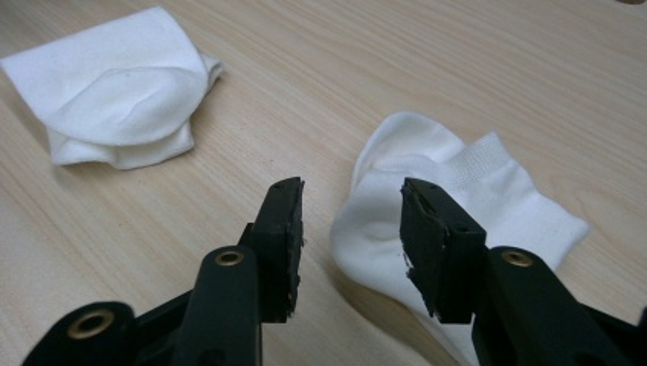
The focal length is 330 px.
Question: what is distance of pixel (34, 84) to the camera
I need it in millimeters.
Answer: ~155 millimeters.

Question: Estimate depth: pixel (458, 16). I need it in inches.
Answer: ~9.9 inches.

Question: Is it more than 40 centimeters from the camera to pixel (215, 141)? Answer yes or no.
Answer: No.

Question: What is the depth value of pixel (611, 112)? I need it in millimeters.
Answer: ~210 millimeters.

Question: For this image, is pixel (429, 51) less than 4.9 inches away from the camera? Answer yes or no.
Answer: No.

